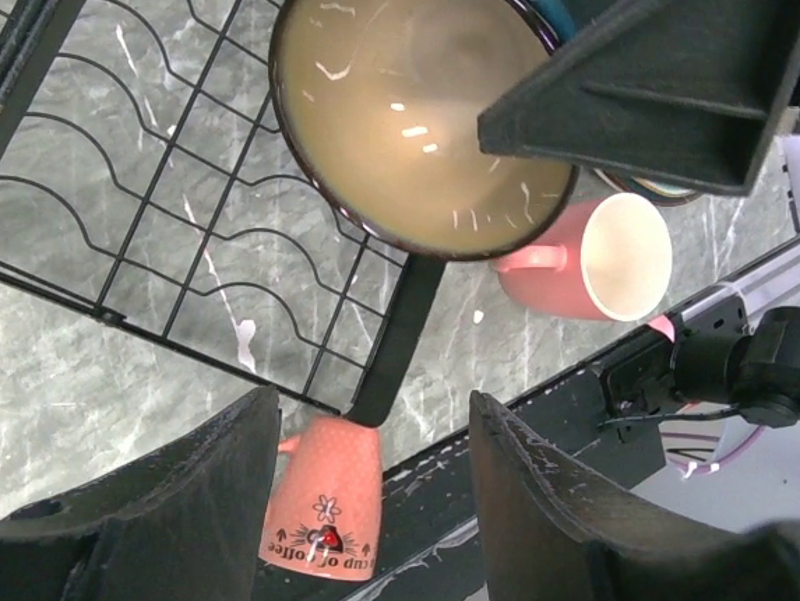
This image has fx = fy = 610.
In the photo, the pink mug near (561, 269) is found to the right of the gripper.
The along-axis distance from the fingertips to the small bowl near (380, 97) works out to twelve centimetres.
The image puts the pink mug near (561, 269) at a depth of thirty-eight centimetres.
